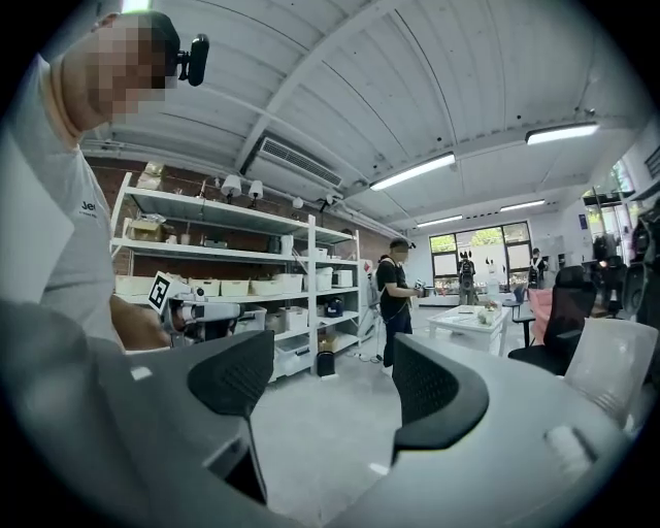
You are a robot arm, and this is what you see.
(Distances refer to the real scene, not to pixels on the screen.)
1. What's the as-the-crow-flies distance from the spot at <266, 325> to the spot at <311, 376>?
About 89 cm
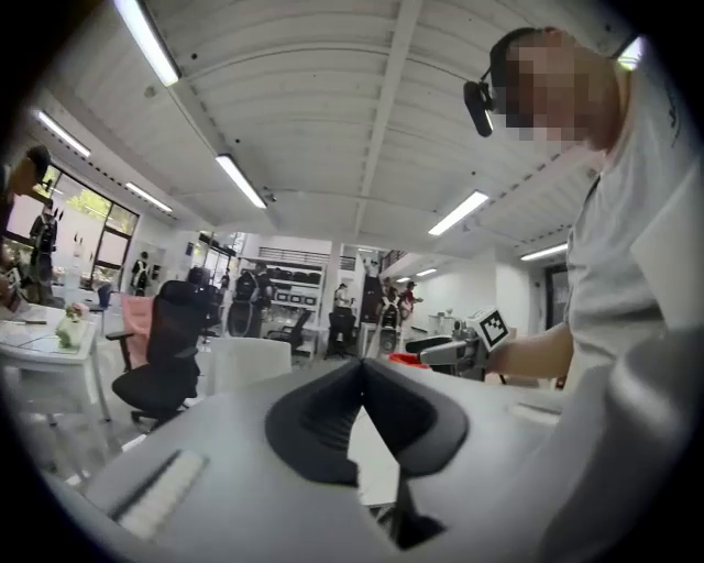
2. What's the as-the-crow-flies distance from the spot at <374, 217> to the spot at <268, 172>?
About 205 cm
